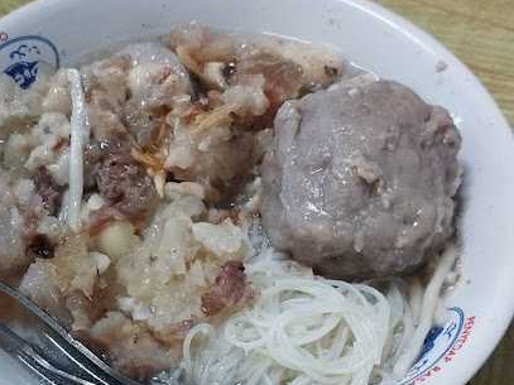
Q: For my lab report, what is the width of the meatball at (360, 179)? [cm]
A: Probably around 6.5 cm.
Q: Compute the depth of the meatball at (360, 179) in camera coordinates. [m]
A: 0.347 m, roughly.
